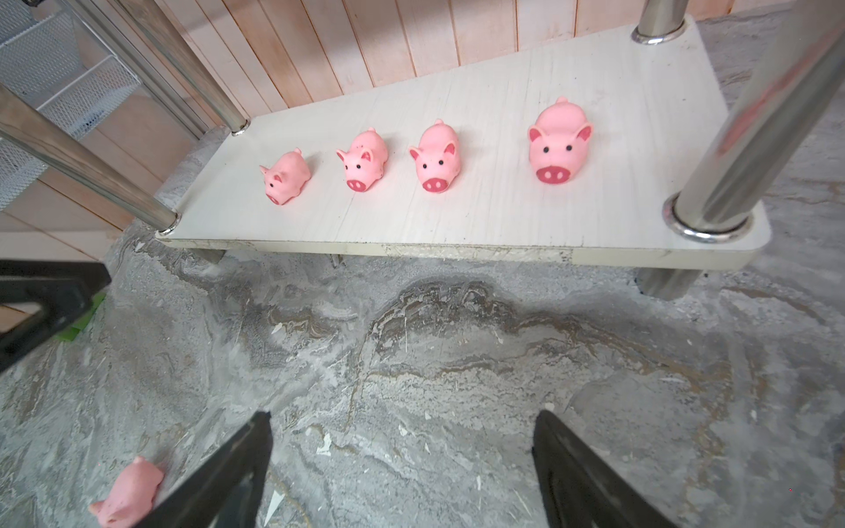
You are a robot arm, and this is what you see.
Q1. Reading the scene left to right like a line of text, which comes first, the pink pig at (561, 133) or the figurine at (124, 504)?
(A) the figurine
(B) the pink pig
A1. (A)

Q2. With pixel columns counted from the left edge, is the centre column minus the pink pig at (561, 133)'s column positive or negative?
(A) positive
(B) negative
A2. (B)

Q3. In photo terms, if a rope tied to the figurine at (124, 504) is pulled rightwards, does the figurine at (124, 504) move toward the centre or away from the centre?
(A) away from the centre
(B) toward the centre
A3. (B)

